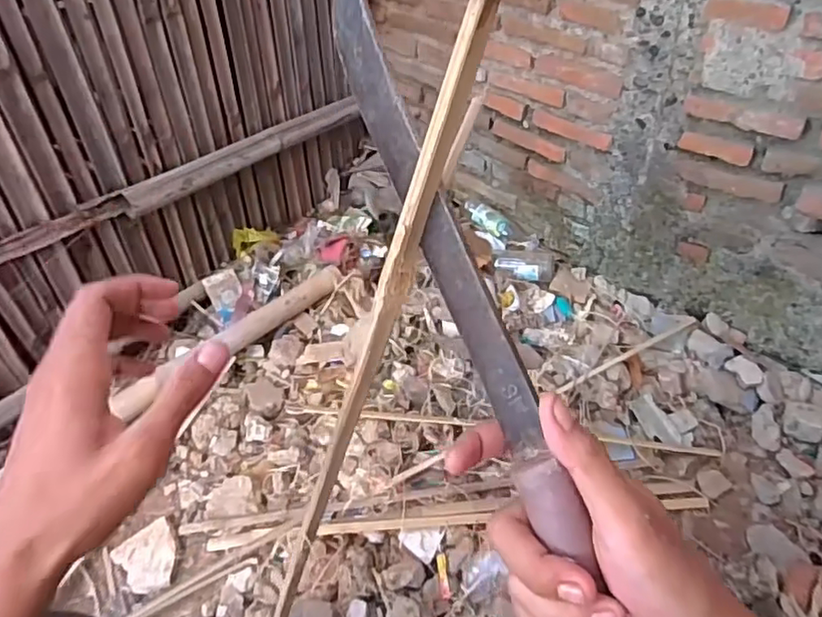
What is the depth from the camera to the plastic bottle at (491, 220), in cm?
164.0
